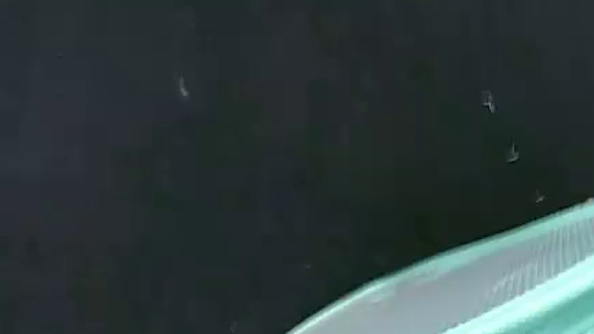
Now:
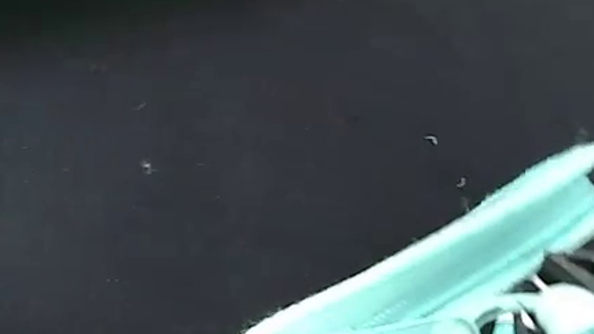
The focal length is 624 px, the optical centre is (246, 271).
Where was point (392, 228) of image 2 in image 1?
[434, 194]
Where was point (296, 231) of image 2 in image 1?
[333, 184]
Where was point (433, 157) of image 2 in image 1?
[488, 122]
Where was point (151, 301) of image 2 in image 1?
[172, 241]
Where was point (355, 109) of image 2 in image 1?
[412, 58]
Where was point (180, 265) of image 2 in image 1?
[207, 206]
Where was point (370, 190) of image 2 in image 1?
[417, 149]
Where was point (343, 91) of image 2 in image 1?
[402, 36]
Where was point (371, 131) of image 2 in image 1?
[427, 84]
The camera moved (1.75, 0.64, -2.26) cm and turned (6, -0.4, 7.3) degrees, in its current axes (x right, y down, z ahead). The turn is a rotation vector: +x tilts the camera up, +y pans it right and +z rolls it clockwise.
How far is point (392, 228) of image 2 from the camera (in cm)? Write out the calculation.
Same point in image 1: (434, 194)
Lens distortion: small
With the camera's turn undone = (434, 194) rotated by (-6, 0.4, -7.3) degrees = (430, 236)
Shift in x = 430 − 392 = 38 px
Pixels from centre = 430 − 246 = 184 px
Depth = (focal length × move right − pixels from centre × move ahead) ÷ shift = (624 × 1.75 − 184 × (-2.26)) ÷ 38 = (1092 − (-415.84)) ÷ 38 = 1507.84 ÷ 38 = 39.7 cm
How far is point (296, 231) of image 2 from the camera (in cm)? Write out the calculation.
Same point in image 1: (333, 184)
Lens distortion: small
With the camera's turn undone = (333, 184) rotated by (-6, 0.4, -7.3) degrees = (329, 239)
Shift in x = 329 − 296 = 33 px
Pixels from centre = 329 − 246 = 83 px
Depth = (focal length × move right − pixels from centre × move ahead) ÷ shift = (624 × 1.75 − 83 × (-2.26)) ÷ 33 = (1092 − (-187.58)) ÷ 33 = 1279.58 ÷ 33 = 38.8 cm
